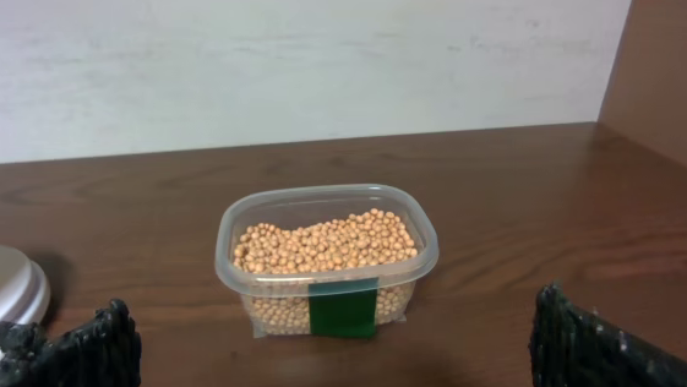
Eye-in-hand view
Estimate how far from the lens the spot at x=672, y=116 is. The z-distance from the camera to the spot at x=672, y=116 is 22.3 inches.
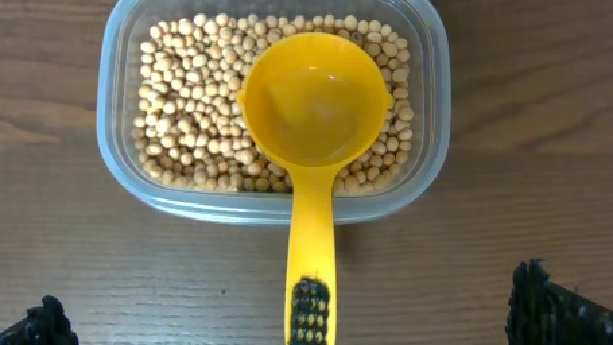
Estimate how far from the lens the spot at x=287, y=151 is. The z-distance from the camera to the spot at x=287, y=151 is 7.9 inches.
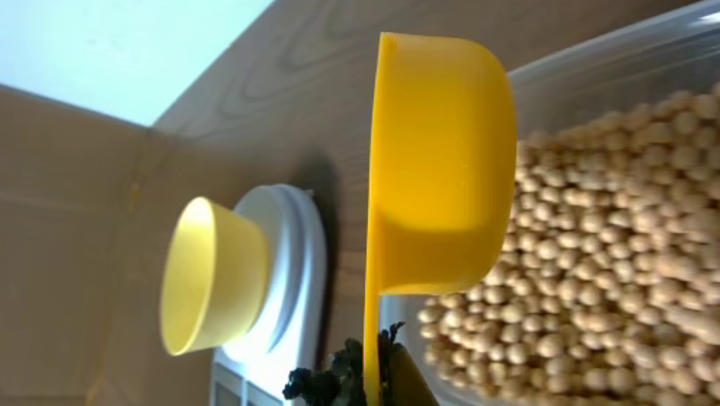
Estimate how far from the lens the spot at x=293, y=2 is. The z-distance from the camera to the spot at x=293, y=2 is 20.9 inches.
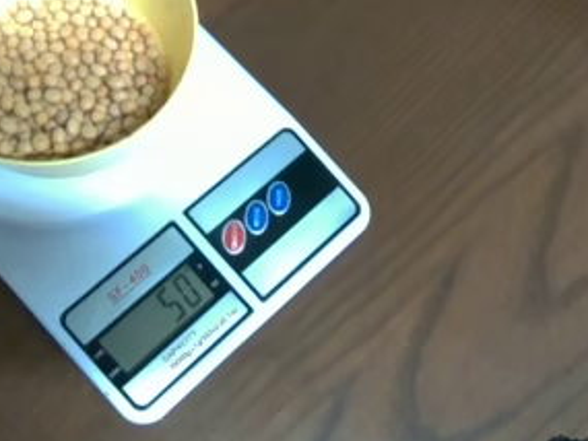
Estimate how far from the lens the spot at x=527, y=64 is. The z-distance from the camera to the spot at x=527, y=64 is 15.4 inches.
